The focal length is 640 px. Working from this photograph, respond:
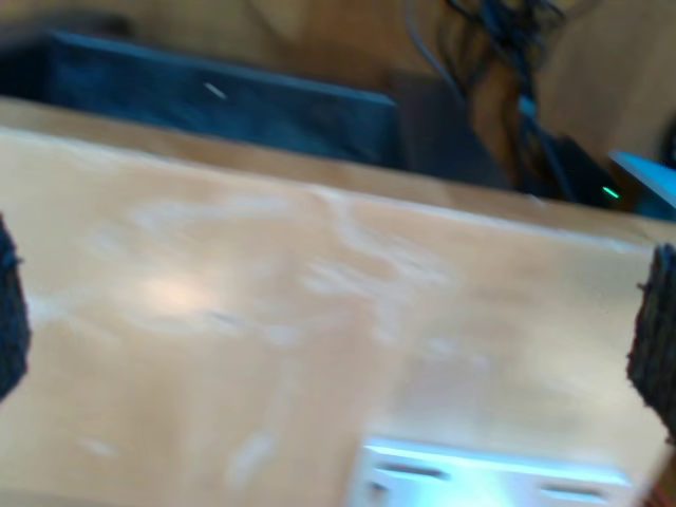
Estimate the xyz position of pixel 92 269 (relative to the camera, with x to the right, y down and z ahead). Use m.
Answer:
(-0.114, 0.008, 0.290)

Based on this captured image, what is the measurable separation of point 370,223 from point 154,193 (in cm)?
9.4

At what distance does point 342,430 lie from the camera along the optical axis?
0.321m

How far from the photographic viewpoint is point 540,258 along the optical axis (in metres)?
0.286

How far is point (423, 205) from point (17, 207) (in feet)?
0.575

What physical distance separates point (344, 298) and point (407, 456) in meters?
0.092

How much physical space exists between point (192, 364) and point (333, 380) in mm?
67

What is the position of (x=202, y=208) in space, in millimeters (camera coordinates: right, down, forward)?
(-62, -19, 280)

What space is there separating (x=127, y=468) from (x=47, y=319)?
0.089 meters

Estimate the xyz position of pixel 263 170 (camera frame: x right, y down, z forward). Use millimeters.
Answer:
(-36, -35, 279)

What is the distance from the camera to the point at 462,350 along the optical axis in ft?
0.997

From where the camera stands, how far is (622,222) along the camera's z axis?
29.9 centimetres

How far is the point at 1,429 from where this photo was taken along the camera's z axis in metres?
0.320

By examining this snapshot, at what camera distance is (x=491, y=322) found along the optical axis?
29.8cm

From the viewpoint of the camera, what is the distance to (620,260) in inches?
11.26

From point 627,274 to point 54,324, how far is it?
26.2 centimetres

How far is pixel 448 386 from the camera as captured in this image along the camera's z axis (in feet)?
1.021

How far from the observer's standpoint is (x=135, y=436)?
32.2 centimetres
